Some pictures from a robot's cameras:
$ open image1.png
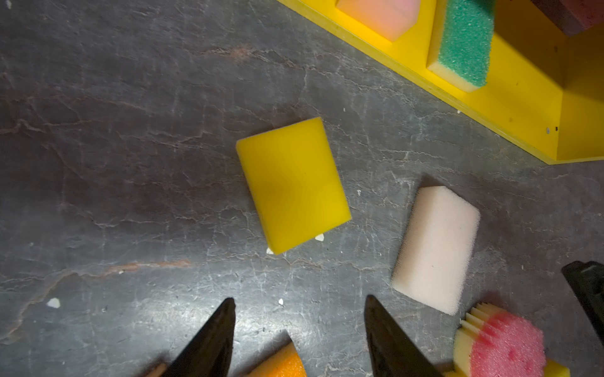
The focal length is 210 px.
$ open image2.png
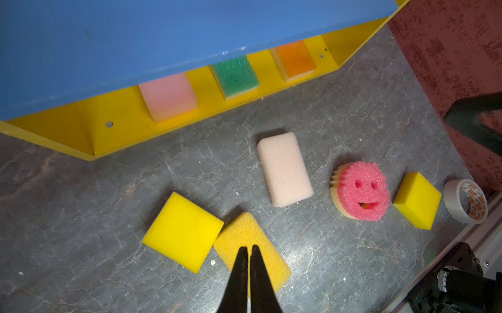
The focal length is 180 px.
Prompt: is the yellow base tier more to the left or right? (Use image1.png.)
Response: right

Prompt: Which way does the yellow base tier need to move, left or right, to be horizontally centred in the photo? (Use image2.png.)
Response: right

